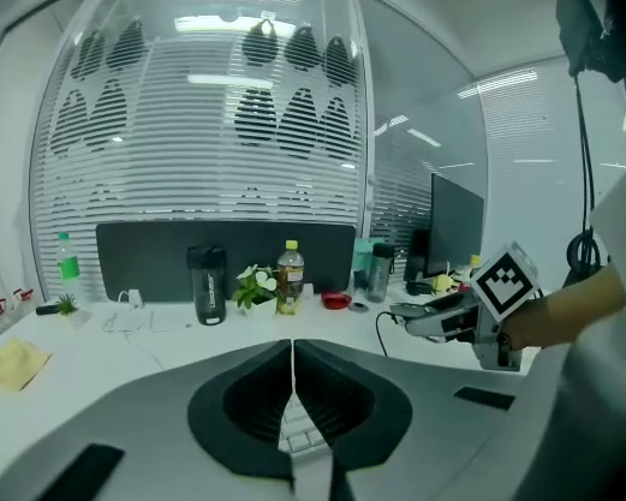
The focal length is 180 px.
[request] how far away is point 272,121 from the camera in this shot
Use a full sentence.
[reply] The image puts point 272,121 at a depth of 503 mm.
[request] how far away is point 218,326 from the camera in this shot
Use a full sentence.
[reply] The image puts point 218,326 at a depth of 382 mm.
[request] how far away is point 356,94 from the camera in this shot
Use a full sentence.
[reply] The image puts point 356,94 at a depth of 585 mm.
